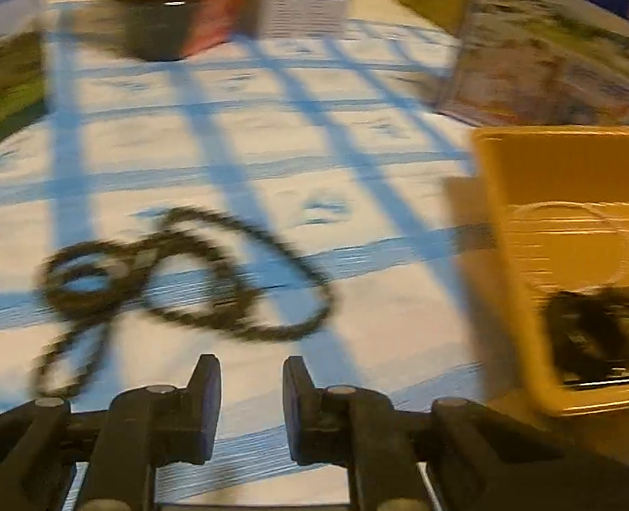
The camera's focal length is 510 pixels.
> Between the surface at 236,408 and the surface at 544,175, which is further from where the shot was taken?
It's the surface at 544,175.
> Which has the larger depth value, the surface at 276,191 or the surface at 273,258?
The surface at 276,191 is further away.
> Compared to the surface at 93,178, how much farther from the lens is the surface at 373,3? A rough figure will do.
by 0.59 m
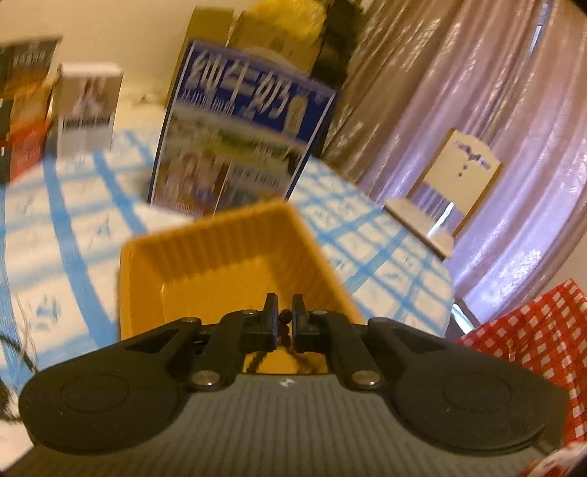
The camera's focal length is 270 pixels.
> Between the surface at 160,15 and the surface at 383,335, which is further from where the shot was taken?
It's the surface at 160,15.
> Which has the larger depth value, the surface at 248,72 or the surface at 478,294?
The surface at 478,294 is further away.
